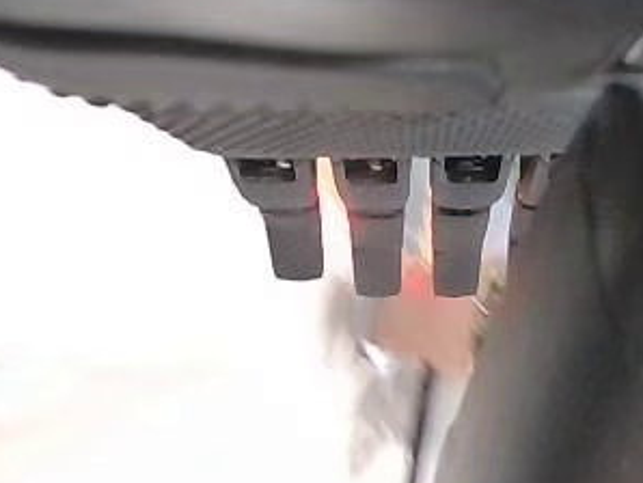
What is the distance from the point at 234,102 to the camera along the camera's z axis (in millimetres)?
75

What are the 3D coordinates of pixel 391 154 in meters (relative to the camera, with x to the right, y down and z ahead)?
(0.010, -0.012, 0.088)

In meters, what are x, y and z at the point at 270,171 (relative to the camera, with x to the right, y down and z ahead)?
(-0.010, -0.014, 0.137)

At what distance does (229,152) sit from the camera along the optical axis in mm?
98

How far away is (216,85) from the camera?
71 millimetres

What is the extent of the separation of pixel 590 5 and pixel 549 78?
0.042ft

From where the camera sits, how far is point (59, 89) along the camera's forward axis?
7.4cm

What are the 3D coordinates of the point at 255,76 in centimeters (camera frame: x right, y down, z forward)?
(-0.6, -1.6, 6.8)

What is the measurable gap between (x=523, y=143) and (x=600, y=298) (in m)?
0.032

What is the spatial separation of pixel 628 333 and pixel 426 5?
3.2 cm

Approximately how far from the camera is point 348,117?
7.9 cm

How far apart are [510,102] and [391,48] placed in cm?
1.6

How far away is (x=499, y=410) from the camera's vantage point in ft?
0.231

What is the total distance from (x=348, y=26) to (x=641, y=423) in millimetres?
43

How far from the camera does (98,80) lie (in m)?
0.071

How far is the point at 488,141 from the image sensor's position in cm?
8.1

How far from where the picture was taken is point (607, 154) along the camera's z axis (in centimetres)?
5.4
